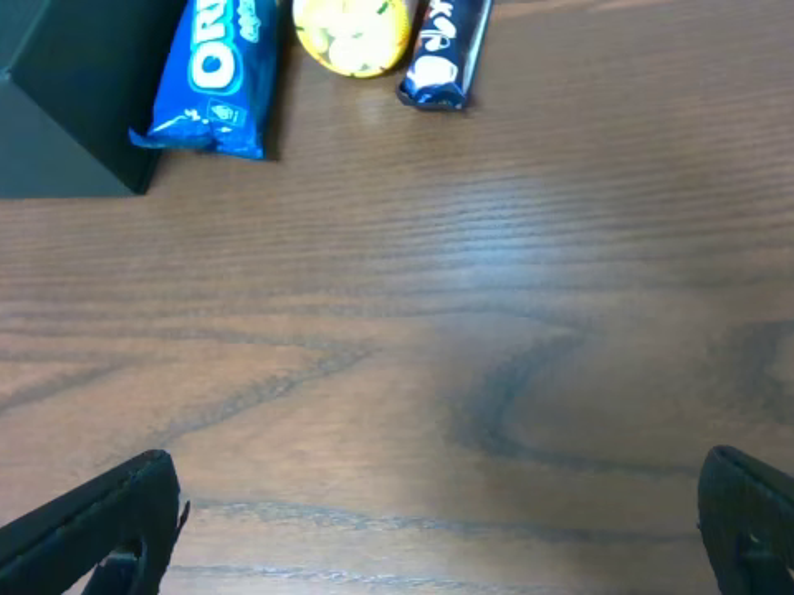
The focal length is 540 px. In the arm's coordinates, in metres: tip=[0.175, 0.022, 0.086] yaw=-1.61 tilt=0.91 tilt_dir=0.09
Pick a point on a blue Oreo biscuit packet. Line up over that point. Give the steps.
Blue Oreo biscuit packet: at (220, 71)
Where the gripper would land: (476, 529)
Error right in the picture ≈ -0.113 m
Error up in the picture ≈ 0.196 m
Picture right, in the arm's axes = (cos(yaw), sin(yaw)) = (cos(-1.61), sin(-1.61)) = (-0.039, -0.999)
Picture up, in the arm's axes = (-sin(yaw), cos(yaw)) = (0.999, -0.039)
Move = error right × picture right + error up × picture up = -0.113 × (-0.039, -0.999) + 0.196 × (0.999, -0.039) = (0.200, 0.105) m
New position = tip + move = (0.175, 0.022) + (0.200, 0.105) = (0.375, 0.127) m
Distance to move = √(0.200² + 0.105²) = 0.226 m
Lined up before moving (within 0.02 m)? 0.226 ≥ 0.02, so no
